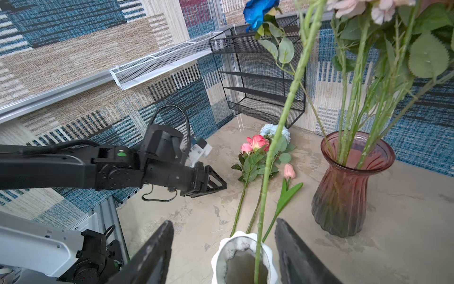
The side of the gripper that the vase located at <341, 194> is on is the right.
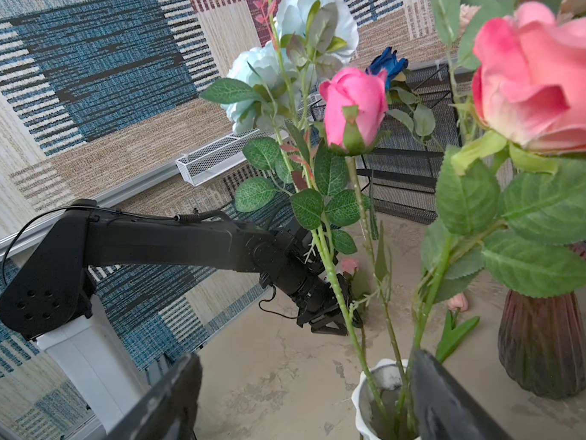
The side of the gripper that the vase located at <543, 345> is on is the right.
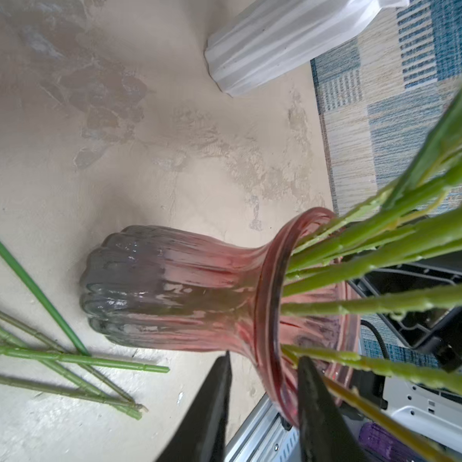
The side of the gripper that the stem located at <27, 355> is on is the left.
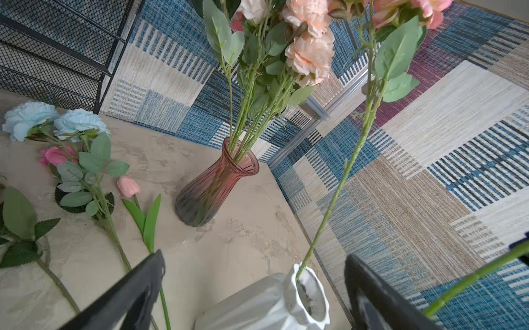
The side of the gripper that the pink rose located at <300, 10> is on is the right.
